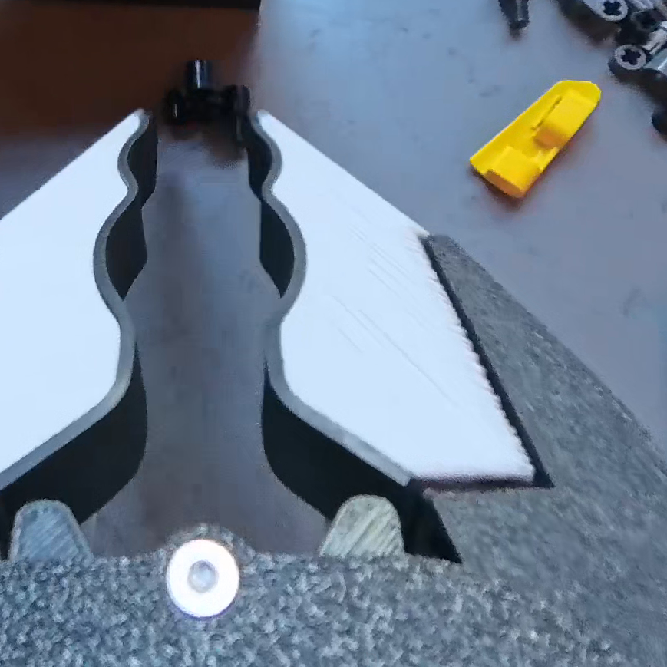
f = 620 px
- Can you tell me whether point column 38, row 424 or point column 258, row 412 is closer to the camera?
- Point column 38, row 424
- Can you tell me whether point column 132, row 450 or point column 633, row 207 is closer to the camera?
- Point column 132, row 450
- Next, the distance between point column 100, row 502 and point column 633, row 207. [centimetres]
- 14.6 cm
